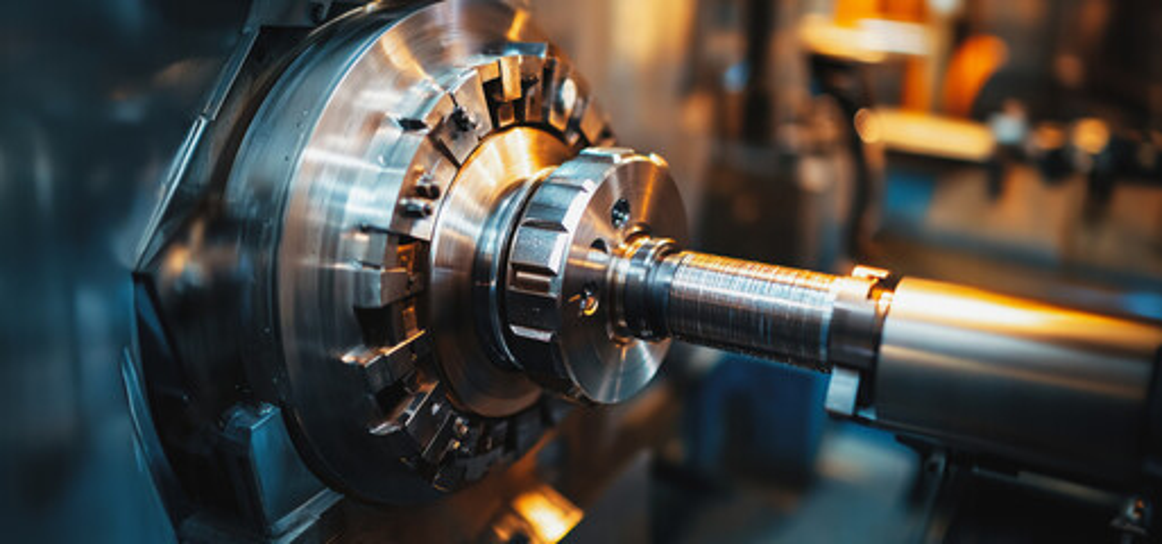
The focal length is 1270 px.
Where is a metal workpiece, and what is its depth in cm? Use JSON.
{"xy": [585, 270], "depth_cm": 62.6}
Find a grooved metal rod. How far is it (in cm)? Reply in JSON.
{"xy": [746, 307], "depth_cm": 62.7}
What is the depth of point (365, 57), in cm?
61.2
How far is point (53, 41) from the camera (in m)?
0.556
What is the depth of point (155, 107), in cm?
59.3
